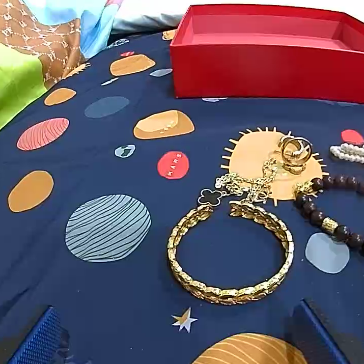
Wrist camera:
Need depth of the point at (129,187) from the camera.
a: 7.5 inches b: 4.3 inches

a

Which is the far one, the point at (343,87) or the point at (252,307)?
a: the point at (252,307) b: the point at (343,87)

b

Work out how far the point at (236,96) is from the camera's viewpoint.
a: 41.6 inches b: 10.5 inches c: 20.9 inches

b

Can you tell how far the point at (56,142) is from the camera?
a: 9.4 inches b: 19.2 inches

a

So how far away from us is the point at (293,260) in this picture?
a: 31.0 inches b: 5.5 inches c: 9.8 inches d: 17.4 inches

b

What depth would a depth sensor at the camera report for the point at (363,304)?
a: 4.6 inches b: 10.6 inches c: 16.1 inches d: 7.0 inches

a

